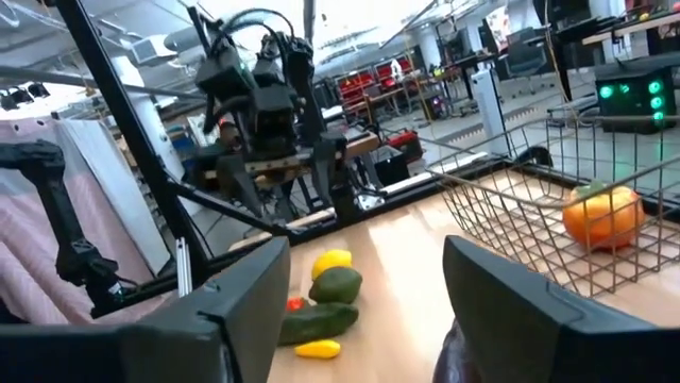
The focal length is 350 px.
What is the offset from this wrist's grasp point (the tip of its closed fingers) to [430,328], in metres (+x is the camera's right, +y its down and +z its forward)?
(0.090, 0.132, 0.273)

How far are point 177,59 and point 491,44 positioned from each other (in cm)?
406.1

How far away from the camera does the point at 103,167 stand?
3.15 meters

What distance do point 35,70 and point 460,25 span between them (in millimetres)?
5010

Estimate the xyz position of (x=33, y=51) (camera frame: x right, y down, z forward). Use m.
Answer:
(-3.102, -1.426, 3.453)

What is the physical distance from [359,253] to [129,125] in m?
0.57

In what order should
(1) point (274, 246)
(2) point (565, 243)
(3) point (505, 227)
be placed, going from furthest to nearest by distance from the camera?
(3) point (505, 227)
(2) point (565, 243)
(1) point (274, 246)

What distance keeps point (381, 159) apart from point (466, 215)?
1.95 meters

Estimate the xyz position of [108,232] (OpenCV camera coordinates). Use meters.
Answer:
(-1.967, 0.337, 2.903)

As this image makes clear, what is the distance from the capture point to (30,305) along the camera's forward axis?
1.89 m

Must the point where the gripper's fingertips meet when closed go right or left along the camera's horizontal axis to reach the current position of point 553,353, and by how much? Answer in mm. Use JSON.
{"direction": "right", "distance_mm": 27}

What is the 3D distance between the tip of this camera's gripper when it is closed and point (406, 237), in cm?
52.6

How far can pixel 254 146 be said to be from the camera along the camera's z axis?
40.7cm

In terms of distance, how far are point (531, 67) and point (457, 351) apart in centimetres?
422.5

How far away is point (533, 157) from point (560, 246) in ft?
0.97

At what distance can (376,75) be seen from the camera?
4.80 metres

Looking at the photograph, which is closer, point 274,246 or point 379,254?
point 274,246

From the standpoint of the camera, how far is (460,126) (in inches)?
161.29

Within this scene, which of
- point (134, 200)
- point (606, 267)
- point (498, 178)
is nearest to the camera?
point (606, 267)

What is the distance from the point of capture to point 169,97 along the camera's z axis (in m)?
4.64

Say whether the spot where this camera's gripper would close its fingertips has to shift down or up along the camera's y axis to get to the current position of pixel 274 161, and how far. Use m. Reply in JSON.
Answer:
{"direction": "up", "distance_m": 0.057}

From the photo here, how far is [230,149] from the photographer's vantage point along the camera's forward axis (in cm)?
40.3

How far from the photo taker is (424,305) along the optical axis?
1.385 ft

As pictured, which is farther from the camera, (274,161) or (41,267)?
(41,267)

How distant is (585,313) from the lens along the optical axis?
60 millimetres

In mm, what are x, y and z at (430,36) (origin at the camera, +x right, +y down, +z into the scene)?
(1261, -2170, 4772)

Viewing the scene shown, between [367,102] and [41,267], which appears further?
[367,102]
